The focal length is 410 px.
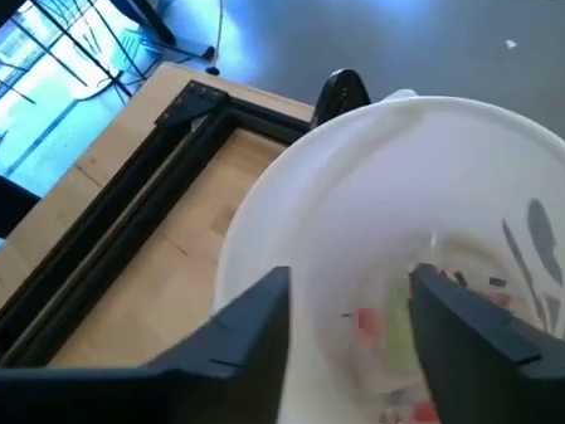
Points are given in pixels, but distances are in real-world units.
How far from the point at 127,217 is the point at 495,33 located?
154.8 centimetres

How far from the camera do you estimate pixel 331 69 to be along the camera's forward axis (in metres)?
1.743

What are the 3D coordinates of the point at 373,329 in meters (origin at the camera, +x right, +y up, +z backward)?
(0.054, -0.069, -0.239)

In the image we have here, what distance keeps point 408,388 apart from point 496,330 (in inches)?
6.73

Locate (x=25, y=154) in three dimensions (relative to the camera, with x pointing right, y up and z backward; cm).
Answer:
(-136.9, 31.0, -229.5)

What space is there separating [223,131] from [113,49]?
2.397 metres

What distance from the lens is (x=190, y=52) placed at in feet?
7.157

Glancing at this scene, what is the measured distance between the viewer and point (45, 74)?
8.778ft

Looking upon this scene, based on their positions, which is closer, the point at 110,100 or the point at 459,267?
the point at 459,267

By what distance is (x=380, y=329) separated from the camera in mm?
235

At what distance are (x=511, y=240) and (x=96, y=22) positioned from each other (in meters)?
2.825

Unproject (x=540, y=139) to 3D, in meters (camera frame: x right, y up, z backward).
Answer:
(0.094, 0.027, -0.141)

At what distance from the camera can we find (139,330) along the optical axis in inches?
12.98

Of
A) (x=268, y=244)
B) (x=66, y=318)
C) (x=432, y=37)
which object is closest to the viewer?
(x=268, y=244)

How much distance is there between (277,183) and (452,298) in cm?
12.2

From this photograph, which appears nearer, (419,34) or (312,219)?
(312,219)

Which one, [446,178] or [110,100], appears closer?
[446,178]

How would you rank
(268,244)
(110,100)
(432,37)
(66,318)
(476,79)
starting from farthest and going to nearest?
(110,100) → (432,37) → (476,79) → (66,318) → (268,244)

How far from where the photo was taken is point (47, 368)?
0.352 m

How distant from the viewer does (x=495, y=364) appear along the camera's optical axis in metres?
0.061

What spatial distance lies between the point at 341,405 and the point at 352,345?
3.7 cm

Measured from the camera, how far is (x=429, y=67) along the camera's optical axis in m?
1.494

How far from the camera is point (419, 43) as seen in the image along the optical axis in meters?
1.582
